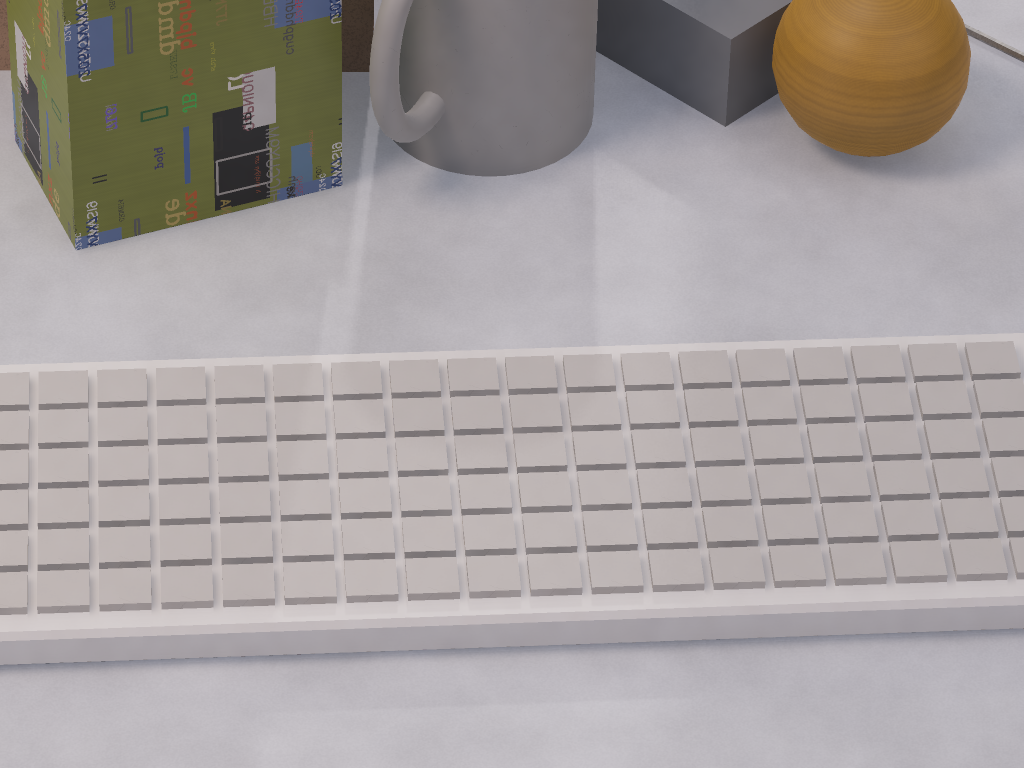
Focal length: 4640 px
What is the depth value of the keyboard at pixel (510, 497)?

146 centimetres

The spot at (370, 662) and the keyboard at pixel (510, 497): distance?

7 centimetres

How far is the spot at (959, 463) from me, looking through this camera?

148 centimetres

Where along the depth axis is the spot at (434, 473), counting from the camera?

148 centimetres

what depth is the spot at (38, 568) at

144 centimetres

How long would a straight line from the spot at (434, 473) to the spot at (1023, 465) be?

19 centimetres

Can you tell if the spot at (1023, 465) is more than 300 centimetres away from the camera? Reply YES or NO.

NO

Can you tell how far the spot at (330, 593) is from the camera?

143 centimetres

